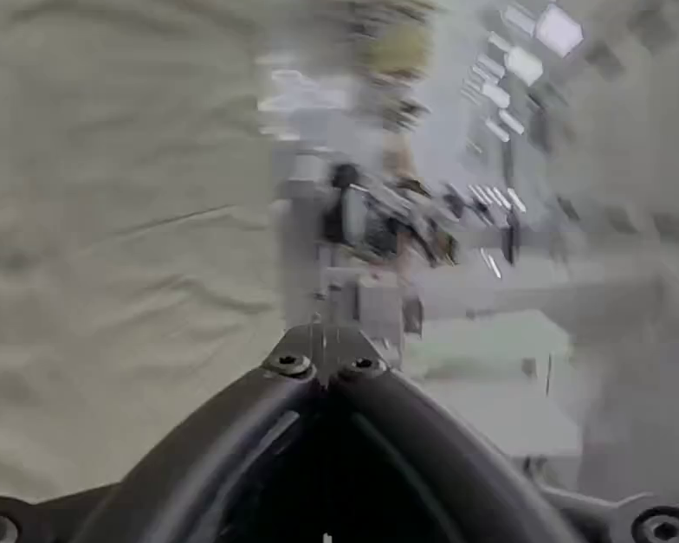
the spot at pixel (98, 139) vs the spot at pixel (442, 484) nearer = spot at pixel (442, 484)
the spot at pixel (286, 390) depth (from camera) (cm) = 9.3
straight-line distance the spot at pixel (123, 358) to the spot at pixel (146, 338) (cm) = 6.2
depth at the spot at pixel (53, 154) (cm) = 37.9
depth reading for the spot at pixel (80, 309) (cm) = 47.1
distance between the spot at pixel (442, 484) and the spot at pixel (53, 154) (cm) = 42.5
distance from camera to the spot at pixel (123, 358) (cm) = 57.8
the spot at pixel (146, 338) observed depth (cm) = 63.5
